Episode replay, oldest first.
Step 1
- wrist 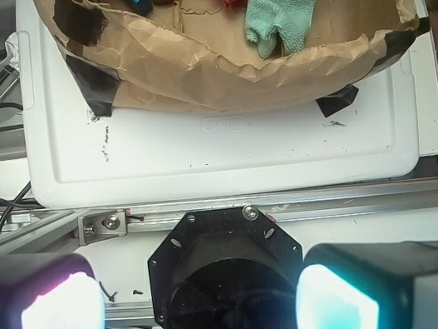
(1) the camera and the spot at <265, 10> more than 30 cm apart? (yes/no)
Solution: No.
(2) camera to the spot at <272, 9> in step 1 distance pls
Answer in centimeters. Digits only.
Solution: 22
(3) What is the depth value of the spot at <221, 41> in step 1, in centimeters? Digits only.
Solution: 24
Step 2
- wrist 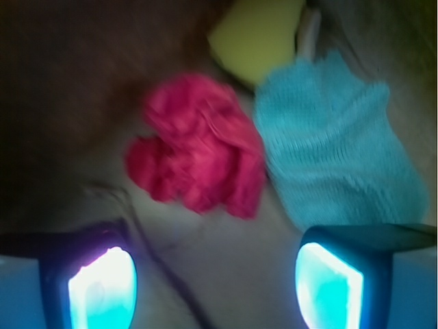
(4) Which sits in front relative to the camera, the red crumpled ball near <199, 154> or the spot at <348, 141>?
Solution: red crumpled ball near <199, 154>
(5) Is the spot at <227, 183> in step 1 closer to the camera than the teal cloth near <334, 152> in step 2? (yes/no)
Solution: No.
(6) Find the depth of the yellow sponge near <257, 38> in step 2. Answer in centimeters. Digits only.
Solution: 11
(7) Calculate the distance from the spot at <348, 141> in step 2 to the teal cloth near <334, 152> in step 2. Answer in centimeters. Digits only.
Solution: 1
